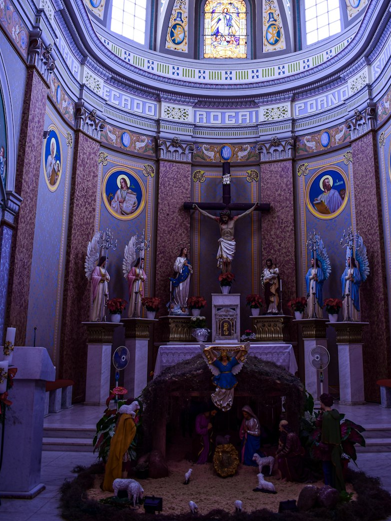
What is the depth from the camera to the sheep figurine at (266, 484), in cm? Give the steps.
Edge pixels: (253, 490), (276, 490)
True size across the line of sight: about 25.3 cm
Size in pixels = 276 - 253 = 23 px
Focal length: about 590 px
Depth = focal length * true size / size in pixels = 590 * 25.3 / 23 = 649.0 cm
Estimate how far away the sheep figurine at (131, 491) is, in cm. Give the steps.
Edge pixels: (113, 492), (143, 492)
True size across the line of sight: about 30.1 cm
Size in pixels = 143 - 113 = 30 px
Depth = focal length * true size / size in pixels = 590 * 30.1 / 30 = 592.0 cm
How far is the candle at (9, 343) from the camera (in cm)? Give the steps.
Edge pixels: (14, 327), (9, 364)
True size across the line of sight: about 39.0 cm
Size in pixels = sqrt((14 - 9)^2 + (364 - 327)^2) = 37 px
Depth = focal length * true size / size in pixels = 590 * 39.0 / 37 = 621.9 cm
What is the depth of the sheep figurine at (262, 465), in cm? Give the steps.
Edge pixels: (252, 459), (274, 463)
True size across the line of sight: about 27.5 cm
Size in pixels = sqrt((274 - 252)^2 + (463 - 459)^2) = 22 px
Depth = focal length * true size / size in pixels = 590 * 27.5 / 22 = 737.5 cm
